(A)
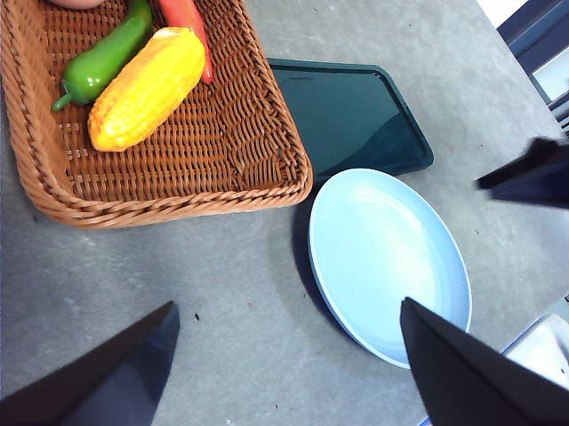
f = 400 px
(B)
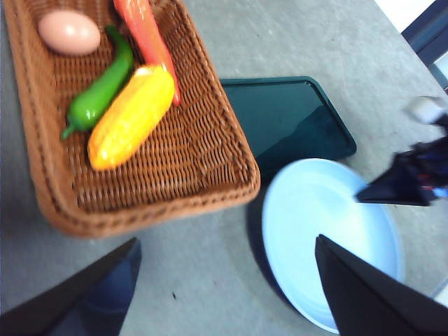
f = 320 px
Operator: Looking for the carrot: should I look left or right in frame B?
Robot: left
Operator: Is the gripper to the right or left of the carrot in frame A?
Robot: right
